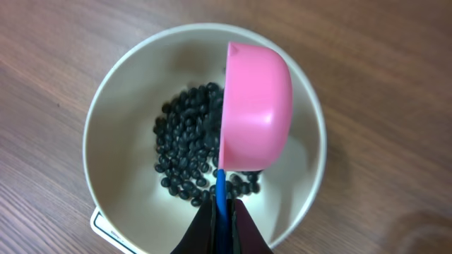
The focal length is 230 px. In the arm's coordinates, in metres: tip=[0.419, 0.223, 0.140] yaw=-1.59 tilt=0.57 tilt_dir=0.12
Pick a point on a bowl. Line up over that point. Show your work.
Bowl: pixel (176, 61)
Going straight down, the gripper lands at: (234, 182)
Offset right in the picture ≈ -0.048 m
Offset up in the picture ≈ 0.103 m
Picture right, in the arm's axes = (cos(yaw), sin(yaw)) = (cos(-1.59), sin(-1.59)) = (-0.019, -1.000)
Picture up, in the arm's axes = (-sin(yaw), cos(yaw)) = (1.000, -0.019)
Move = offset right × picture right + offset up × picture up = -0.048 × (-0.019, -1.000) + 0.103 × (1.000, -0.019) = (0.104, 0.046) m
Target = tip + move = (0.419, 0.223) + (0.104, 0.046) = (0.523, 0.269) m
Length of the move = √(0.104² + 0.046²) = 0.114 m
Already lined up (within 0.02 m)? 0.114 ≥ 0.02, so no
